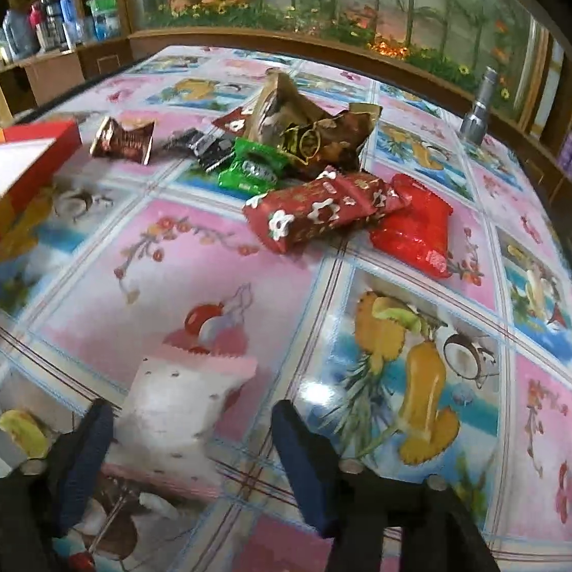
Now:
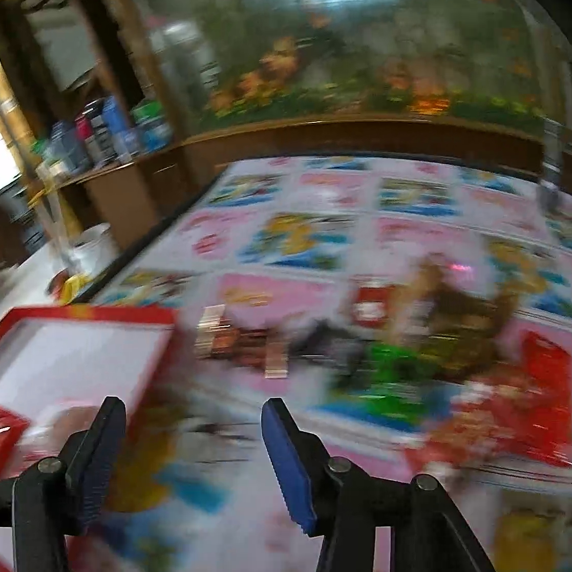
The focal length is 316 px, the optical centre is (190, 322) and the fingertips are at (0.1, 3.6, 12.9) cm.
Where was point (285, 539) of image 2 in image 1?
[125, 267]
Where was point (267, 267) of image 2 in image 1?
[164, 106]
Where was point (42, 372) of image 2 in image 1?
out of view
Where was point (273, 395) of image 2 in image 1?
[141, 173]
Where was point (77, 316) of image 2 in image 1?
out of view
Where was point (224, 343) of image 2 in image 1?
[111, 142]
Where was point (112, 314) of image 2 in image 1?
[22, 134]
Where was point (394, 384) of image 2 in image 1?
[243, 162]
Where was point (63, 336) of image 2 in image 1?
out of view
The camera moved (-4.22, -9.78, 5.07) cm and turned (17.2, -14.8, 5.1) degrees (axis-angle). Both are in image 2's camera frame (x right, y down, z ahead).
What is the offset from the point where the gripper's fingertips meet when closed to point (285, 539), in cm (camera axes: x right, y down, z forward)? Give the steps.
Same point in image 1: (125, 267)
Lens distortion: too large to triangulate
Depth ≈ 14.1 cm
Right of the camera ≈ 5.3 cm
Down from the camera ≈ 12.2 cm
Offset = (right, down, depth) - fingertips = (5.3, 12.2, 14.1) - (0.1, 3.6, 12.9) = (5.2, 8.6, 1.2) cm
If I closed now, would that point be between the fingertips? no
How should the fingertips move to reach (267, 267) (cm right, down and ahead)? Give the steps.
Same point in image 1: (164, 106)
Lens distortion: too large to triangulate
Depth ≈ 33.2 cm
Right of the camera ≈ 8.3 cm
Down from the camera ≈ -6.0 cm
Offset = (right, down, depth) - fingertips = (8.3, -6.0, 33.2) - (0.1, 3.6, 12.9) = (8.2, -9.6, 20.3) cm
If I closed now, would that point be between the fingertips? no
